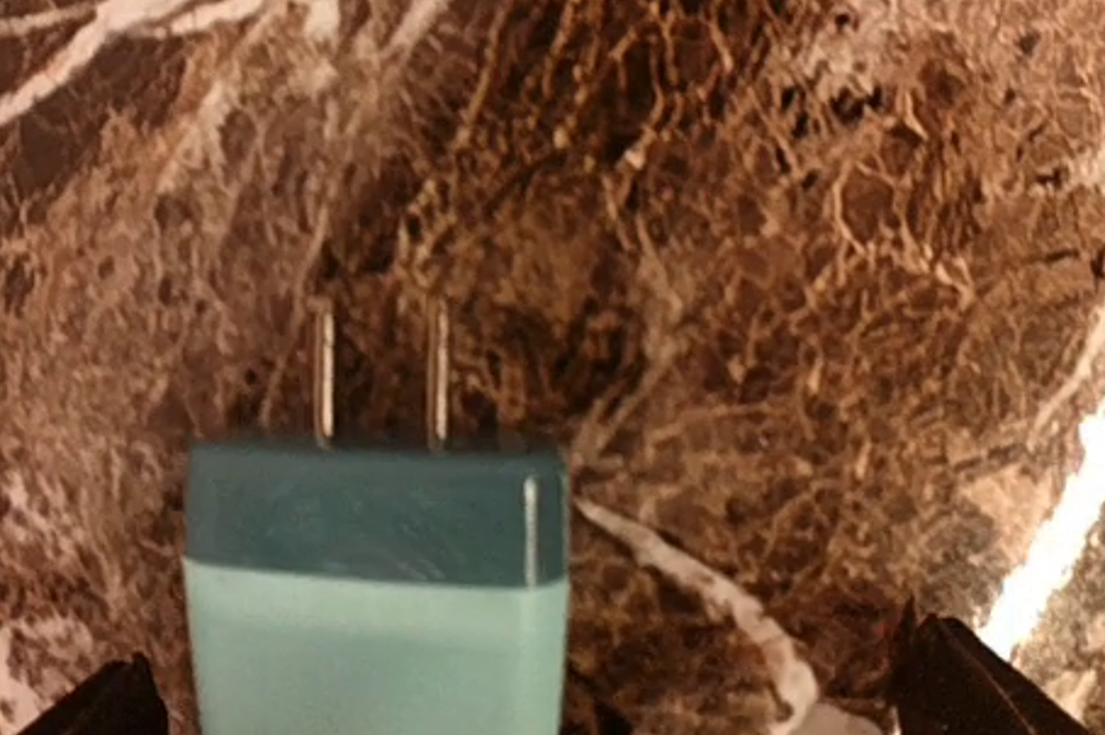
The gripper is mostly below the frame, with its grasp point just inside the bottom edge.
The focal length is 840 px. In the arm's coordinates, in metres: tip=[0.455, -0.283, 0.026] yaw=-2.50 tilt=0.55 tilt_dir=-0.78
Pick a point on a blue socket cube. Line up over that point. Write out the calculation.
Blue socket cube: at (376, 595)
Spot straight below the gripper: (504, 713)
Gap right in the picture ≈ -0.010 m
Gap up in the picture ≈ 0.020 m
Picture right, in the arm's axes = (cos(yaw), sin(yaw)) = (cos(-2.50), sin(-2.50)) = (-0.801, -0.598)
Picture up, in the arm's axes = (-sin(yaw), cos(yaw)) = (0.598, -0.801)
Move = gap right × picture right + gap up × picture up = -0.010 × (-0.801, -0.598) + 0.020 × (0.598, -0.801) = (0.020, -0.010) m
New position = tip + move = (0.455, -0.283) + (0.020, -0.010) = (0.475, -0.293) m
Length of the move = √(0.020² + (-0.010)²) = 0.022 m
Lined up already (within 0.02 m)? 0.022 ≥ 0.02, so no
